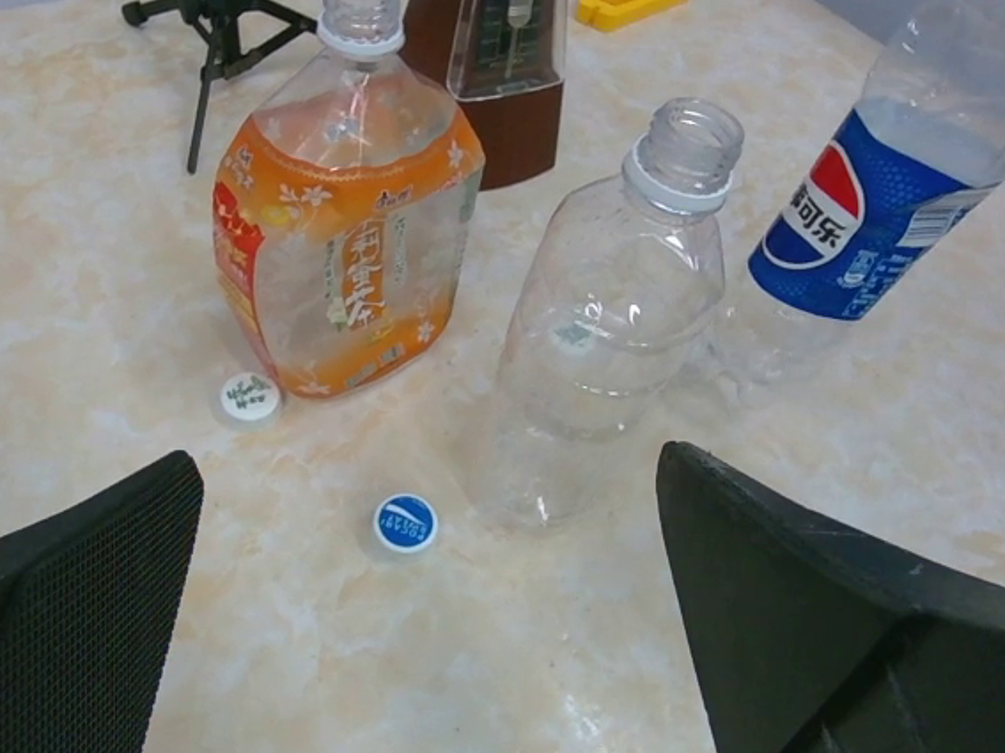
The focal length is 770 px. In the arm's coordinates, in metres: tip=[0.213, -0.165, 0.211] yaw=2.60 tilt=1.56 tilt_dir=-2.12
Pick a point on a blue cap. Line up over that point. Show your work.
Blue cap: at (405, 521)
Going straight down, the gripper lands at: (377, 728)
Error right in the image ≈ 0.008 m
Error up in the image ≈ 0.082 m
Image right, in the arm's axes = (cos(yaw), sin(yaw)) = (cos(2.60), sin(2.60)) = (-0.857, 0.516)
Image up, in the arm's axes = (-sin(yaw), cos(yaw)) = (-0.516, -0.857)
Move = error right × image right + error up × image up = 0.008 × (-0.857, 0.516) + 0.082 × (-0.516, -0.857) = (-0.049, -0.066) m
Goal = tip + move = (0.213, -0.165) + (-0.049, -0.066) = (0.164, -0.231) m
Distance to move = √((-0.049)² + (-0.066)²) = 0.082 m
Lined up to begin with (within 0.02 m)? 0.082 ≥ 0.02, so no
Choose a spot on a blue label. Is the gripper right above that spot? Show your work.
Blue label: at (874, 206)
Going straight down, the gripper lands at: (377, 728)
Error right in the image ≈ 0.173 m
Error up in the image ≈ 0.147 m
Image right, in the arm's axes = (cos(yaw), sin(yaw)) = (cos(2.60), sin(2.60)) = (-0.857, 0.516)
Image up, in the arm's axes = (-sin(yaw), cos(yaw)) = (-0.516, -0.857)
Move = error right × image right + error up × image up = 0.173 × (-0.857, 0.516) + 0.147 × (-0.516, -0.857) = (-0.224, -0.037) m
Goal = tip + move = (0.213, -0.165) + (-0.224, -0.037) = (-0.011, -0.202) m
Distance to move = √((-0.224)² + (-0.037)²) = 0.227 m
Lined up (within 0.02 m)? 0.227 ≥ 0.02, so no
